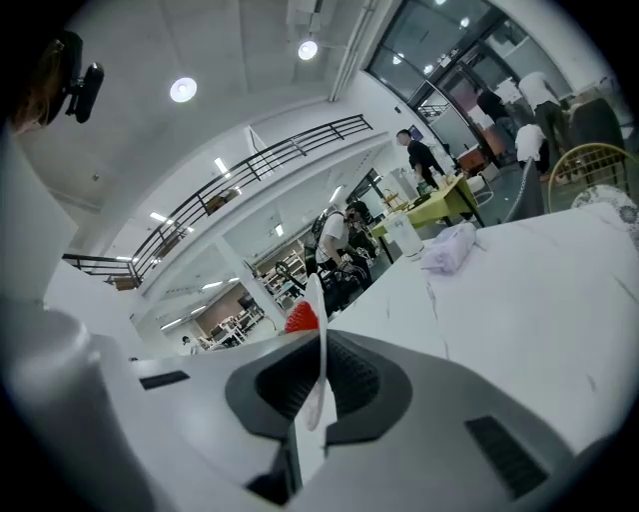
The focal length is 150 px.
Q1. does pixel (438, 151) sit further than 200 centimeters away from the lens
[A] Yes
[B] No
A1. [A] Yes

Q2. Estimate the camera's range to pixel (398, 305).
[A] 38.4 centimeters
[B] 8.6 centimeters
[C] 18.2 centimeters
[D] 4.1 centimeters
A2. [A] 38.4 centimeters

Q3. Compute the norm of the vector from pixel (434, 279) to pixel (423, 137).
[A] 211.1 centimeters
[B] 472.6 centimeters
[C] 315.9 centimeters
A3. [B] 472.6 centimeters

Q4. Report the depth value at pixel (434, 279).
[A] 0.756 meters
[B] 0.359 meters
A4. [B] 0.359 meters

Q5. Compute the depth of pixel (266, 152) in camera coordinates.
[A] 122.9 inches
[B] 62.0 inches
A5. [A] 122.9 inches

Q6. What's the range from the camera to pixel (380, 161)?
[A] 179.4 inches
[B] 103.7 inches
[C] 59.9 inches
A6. [A] 179.4 inches

